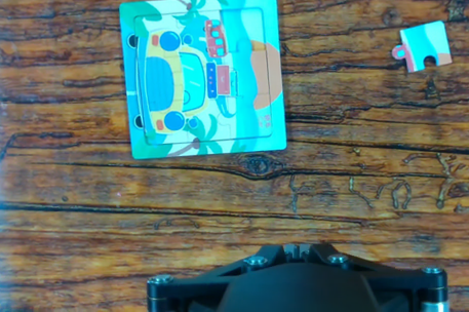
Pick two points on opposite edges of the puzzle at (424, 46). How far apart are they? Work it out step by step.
Physical span ≈ 5.3 cm
Edges: (392, 54), (448, 41)
Span in the image = √((448 - 392)² + (54 - 41)²) = 57 px
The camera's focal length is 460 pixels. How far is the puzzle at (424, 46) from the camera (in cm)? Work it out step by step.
Depth = focal length · physical span / span in the image = 460 · 5.3 / 57 = 42.8 cm
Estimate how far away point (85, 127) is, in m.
0.451
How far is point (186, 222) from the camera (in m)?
0.451
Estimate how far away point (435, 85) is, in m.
0.440
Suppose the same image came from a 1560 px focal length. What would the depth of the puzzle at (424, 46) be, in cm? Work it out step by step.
Depth = focal length · physical span / span in the image = 1560 · 5.3 / 57 = 145.1 cm
